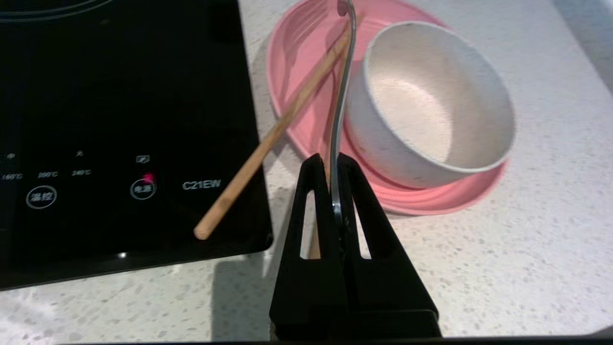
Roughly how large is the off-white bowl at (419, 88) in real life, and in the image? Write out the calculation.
Real size ≈ 11.2 cm
Edge pixels: (398, 23), (450, 182)
Size in the image = √((450 − 398)² + (182 − 23)²) = 167 px
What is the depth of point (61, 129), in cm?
18.5
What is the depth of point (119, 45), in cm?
21.5
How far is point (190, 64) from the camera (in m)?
0.223
